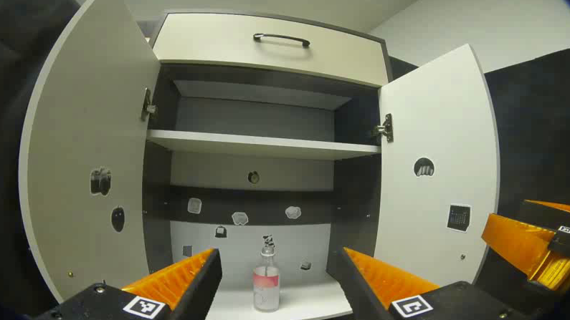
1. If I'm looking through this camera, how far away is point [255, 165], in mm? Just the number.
687
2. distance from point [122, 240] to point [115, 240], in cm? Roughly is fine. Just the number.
3
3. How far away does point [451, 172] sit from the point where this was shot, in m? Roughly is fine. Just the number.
0.28
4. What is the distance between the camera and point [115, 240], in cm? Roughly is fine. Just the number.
23
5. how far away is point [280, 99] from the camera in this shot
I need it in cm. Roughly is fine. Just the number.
64
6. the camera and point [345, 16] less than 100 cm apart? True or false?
false
